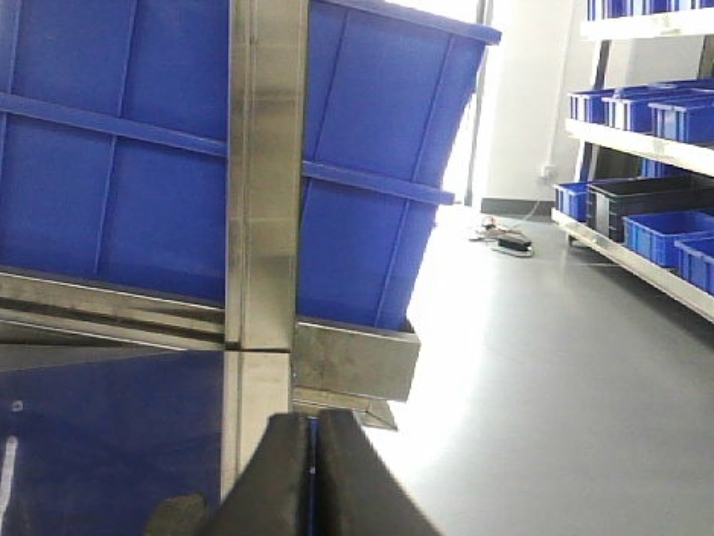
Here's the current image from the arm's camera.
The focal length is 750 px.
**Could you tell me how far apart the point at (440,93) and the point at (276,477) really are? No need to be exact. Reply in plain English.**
The Euclidean distance from the point at (440,93) to the point at (276,477) measures 668 millimeters.

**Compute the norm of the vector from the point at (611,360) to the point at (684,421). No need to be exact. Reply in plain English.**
A string stretched from the point at (611,360) to the point at (684,421) would measure 494 millimeters.

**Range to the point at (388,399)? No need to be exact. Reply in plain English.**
Relative to the camera, the point at (388,399) sits at a depth of 763 millimeters.

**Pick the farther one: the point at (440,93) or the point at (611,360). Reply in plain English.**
Measured from the camera, the farther of the point at (440,93) and the point at (611,360) is the point at (611,360).

